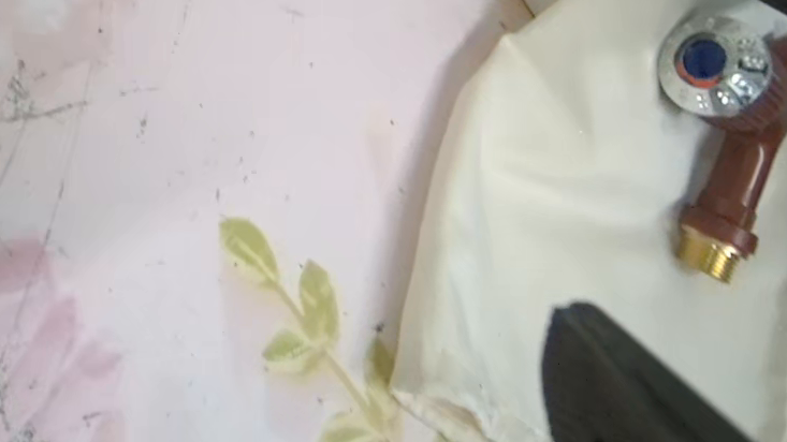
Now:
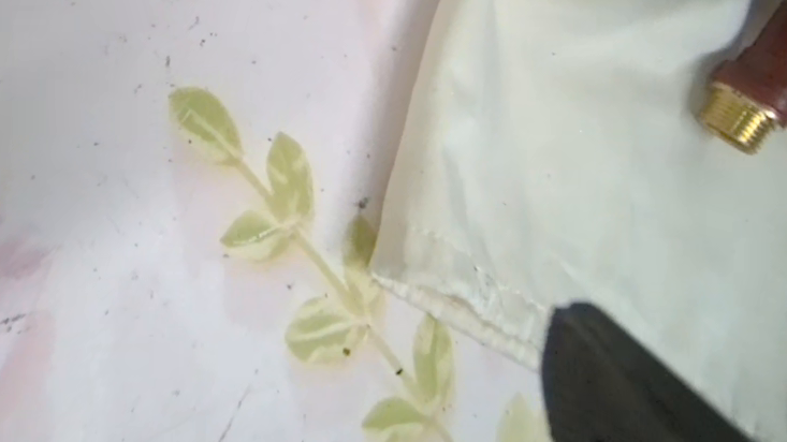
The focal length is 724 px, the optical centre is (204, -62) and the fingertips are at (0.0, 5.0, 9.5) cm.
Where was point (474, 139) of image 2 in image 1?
[472, 272]
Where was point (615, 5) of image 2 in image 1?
[583, 164]
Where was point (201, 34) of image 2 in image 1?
[244, 172]
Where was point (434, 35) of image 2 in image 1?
[436, 179]
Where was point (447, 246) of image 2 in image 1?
[457, 362]
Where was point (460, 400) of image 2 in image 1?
out of view
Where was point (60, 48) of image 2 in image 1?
[132, 179]
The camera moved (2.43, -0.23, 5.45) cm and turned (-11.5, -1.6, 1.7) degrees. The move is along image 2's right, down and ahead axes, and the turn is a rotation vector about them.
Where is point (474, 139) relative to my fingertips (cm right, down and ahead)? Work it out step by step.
In image 1: (472, 272)
Lens distortion: small, but non-square pixels can throw off triangulation
Depth by eye ~ 23.3 cm
Right of the camera ~ 8.7 cm
Down from the camera ~ 6.1 cm
From the fingertips = (right, down, depth) - fingertips = (8.7, 6.1, 23.3) - (0.0, 5.0, 9.5) = (8.7, 1.1, 13.8) cm
Between the fingers? no
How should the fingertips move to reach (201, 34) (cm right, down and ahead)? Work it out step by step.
In image 1: (244, 172)
Lens distortion: small
Corrected for the turn = (244, 172) rotated by (11.5, 1.6, -1.7) degrees = (267, 18)
Shift in x = 267 - 201 = 66 px
Pixels from centre = 267 - 204 = 63 px
Depth = (focal length * move right - pixels from centre * move ahead) / shift = (724 * 2.43 - 63 * 5.45) / 66 = (1759.32 - 343.35) / 66 = 1415.97 / 66 = 21.5 cm
Right of the camera ~ -0.1 cm
Down from the camera ~ 2.7 cm
From the fingertips = (right, down, depth) - fingertips = (-0.1, 2.7, 21.5) - (0.0, 5.0, 9.5) = (-0.1, -2.3, 12.0) cm
Between the fingers? no
